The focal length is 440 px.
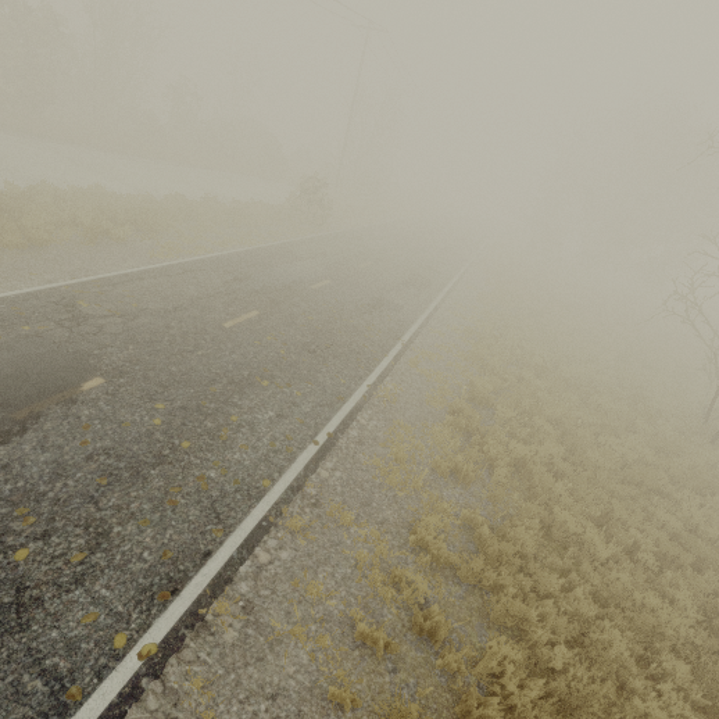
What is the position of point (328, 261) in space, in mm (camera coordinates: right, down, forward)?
(-1316, -4020, 18918)

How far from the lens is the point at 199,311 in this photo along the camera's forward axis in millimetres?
10978

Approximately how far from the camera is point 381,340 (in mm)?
13151

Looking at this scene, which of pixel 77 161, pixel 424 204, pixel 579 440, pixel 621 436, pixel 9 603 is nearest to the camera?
pixel 9 603

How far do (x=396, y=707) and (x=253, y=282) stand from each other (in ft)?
39.1

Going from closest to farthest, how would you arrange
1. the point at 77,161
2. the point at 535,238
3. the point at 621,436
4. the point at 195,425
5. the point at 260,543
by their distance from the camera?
the point at 260,543, the point at 195,425, the point at 621,436, the point at 77,161, the point at 535,238

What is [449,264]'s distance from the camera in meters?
27.1

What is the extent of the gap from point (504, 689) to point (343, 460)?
13.6ft

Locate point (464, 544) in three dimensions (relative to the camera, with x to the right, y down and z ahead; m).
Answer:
(1.70, 3.02, 7.01)

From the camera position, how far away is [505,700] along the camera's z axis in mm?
4878

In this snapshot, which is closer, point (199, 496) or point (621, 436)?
point (199, 496)

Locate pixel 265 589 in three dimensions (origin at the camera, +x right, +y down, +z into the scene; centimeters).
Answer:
(-116, 284, 526)

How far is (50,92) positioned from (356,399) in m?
29.1

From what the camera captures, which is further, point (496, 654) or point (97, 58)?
point (97, 58)

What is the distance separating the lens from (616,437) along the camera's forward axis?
501 inches

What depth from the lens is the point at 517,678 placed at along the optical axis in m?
4.75

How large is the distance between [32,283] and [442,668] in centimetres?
1125

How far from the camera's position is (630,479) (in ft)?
33.7

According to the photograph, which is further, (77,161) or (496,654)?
(77,161)

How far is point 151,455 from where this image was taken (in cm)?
634
